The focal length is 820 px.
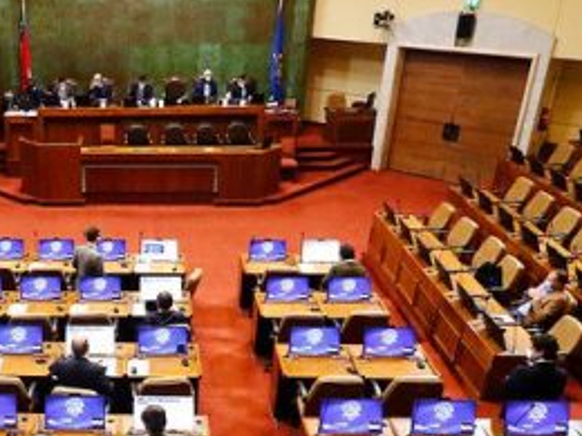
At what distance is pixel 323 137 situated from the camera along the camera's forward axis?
726 inches

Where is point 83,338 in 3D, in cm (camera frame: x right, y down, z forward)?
(-180, 105, 698)

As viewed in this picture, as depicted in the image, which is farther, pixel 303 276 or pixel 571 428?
pixel 303 276

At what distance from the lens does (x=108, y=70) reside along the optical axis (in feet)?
60.3

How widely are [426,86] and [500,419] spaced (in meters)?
11.2

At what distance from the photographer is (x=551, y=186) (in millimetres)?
13435

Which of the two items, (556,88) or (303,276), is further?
(556,88)

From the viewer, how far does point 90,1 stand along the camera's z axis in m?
17.9

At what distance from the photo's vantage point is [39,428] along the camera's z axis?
6.29m

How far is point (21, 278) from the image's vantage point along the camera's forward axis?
929 cm

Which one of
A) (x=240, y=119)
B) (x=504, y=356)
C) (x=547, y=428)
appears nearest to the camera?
(x=547, y=428)

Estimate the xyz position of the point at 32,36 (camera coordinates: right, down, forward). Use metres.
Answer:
(-5.64, -3.97, 17.81)

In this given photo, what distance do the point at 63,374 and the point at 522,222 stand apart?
764 cm

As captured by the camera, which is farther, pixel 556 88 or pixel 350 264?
pixel 556 88

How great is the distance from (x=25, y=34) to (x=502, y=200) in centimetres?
1019

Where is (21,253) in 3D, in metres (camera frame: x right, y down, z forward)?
(-3.49, 0.44, 10.32)

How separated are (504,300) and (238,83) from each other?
8.85 meters

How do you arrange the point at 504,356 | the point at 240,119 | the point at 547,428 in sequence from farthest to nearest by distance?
the point at 240,119
the point at 504,356
the point at 547,428

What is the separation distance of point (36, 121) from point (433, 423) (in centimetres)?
1089

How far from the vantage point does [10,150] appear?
16.0m

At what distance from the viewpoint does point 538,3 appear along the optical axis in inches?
613

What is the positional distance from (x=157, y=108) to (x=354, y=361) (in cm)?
931

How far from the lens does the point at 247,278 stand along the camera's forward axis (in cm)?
1067
